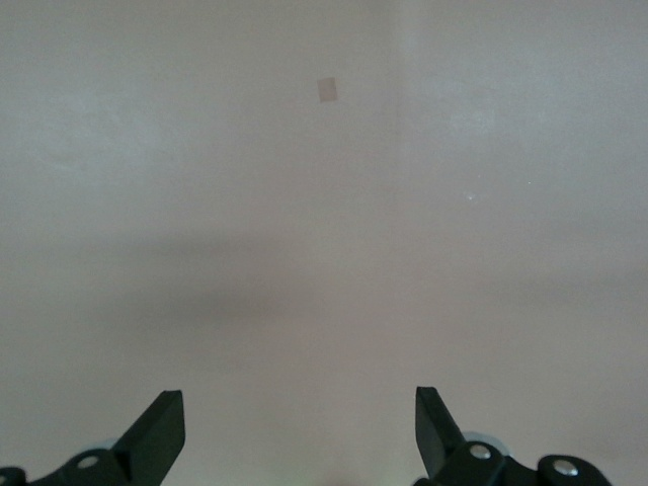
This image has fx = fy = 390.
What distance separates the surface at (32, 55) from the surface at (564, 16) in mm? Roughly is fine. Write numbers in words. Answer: six hundred ninety-six millimetres
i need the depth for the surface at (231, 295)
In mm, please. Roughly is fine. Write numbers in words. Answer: five hundred eighty-nine millimetres
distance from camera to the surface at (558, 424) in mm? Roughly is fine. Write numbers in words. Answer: six hundred sixteen millimetres
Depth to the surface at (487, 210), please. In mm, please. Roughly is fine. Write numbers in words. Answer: five hundred forty-six millimetres
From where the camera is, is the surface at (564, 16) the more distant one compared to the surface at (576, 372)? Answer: no
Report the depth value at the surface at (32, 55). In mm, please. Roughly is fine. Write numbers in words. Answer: five hundred twenty-four millimetres
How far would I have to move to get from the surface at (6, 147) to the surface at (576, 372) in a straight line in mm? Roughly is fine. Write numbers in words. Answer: nine hundred one millimetres
